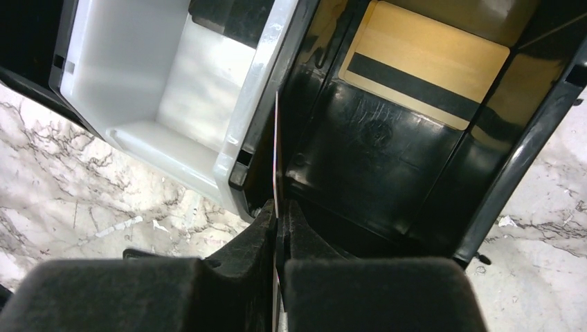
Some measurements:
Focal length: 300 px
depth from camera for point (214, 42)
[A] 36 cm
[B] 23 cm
B
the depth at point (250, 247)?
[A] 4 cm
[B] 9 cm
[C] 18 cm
B
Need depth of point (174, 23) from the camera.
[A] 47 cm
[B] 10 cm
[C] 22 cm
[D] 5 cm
C
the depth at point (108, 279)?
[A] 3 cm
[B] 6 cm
A
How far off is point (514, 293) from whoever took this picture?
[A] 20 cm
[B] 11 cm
A
